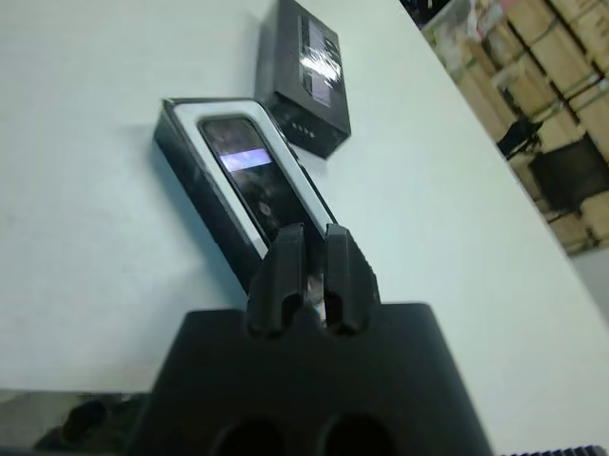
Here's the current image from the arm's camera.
**Between the point at x=99, y=79 and the point at x=94, y=351, what's the distance (cm)?**
10.7

**How far away from the viewer does the point at x=392, y=60 sit (cm)?**
36.5

**The point at x=99, y=79 or the point at x=180, y=54, which one's closer?**
point at x=99, y=79

**From the camera, how far is the point at x=94, y=351 (cm)?**
8.1

**Tell me how far into the scene the point at x=154, y=320 sits, measured from the camera. [cm]**
9.3

